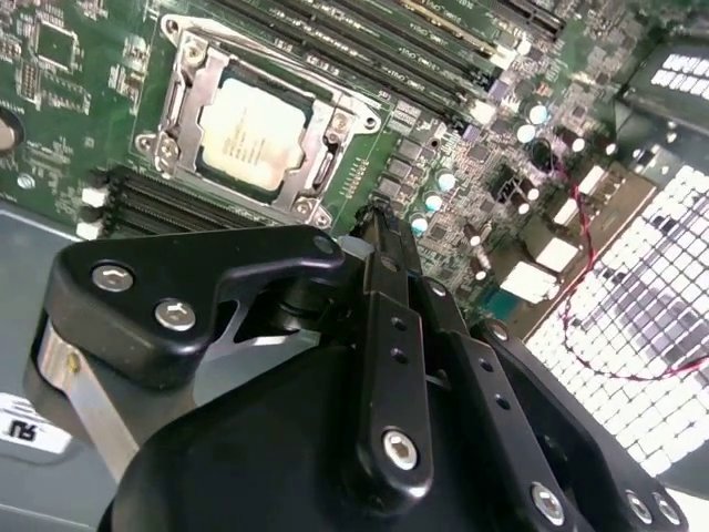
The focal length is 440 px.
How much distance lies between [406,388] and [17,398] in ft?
0.519

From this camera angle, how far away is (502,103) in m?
0.201

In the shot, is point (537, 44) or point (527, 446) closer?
point (527, 446)

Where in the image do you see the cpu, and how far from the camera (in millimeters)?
(257, 136), 203 millimeters

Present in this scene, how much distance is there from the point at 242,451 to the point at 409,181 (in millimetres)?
178

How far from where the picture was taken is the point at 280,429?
68 millimetres

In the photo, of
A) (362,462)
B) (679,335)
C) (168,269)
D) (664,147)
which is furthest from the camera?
(664,147)

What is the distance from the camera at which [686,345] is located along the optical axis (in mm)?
143

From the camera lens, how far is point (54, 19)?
0.187 m

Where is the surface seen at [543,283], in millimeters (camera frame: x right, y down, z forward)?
(94, 10, 215)

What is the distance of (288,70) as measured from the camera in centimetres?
19.3

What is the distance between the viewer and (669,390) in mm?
144

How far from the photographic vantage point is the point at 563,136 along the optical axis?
0.207 meters

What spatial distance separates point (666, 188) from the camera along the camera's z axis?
7.05 inches

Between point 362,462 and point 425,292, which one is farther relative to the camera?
point 425,292

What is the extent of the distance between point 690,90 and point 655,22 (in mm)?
40

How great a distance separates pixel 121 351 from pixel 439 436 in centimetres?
5.6

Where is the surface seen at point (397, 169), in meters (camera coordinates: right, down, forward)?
(0.021, -0.045, 0.211)
